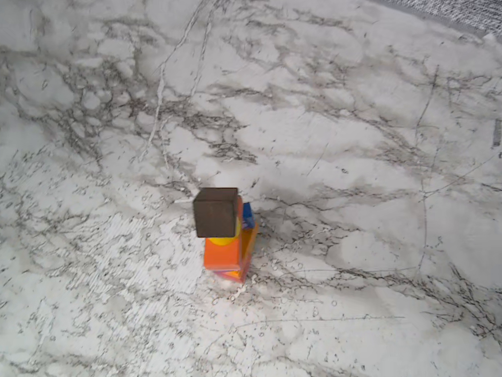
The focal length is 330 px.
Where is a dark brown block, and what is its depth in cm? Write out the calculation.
Pixel: (217, 200)
Edge pixels: (193, 212), (237, 212)
Size in the image = 237 − 193 = 44 px
Real size ≈ 3.2 cm
Depth = focal length × real size / size in the image = 330 × 3.2 / 44 = 24.0 cm
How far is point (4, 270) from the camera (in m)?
0.386
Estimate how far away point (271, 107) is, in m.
0.456
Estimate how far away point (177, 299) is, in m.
0.368
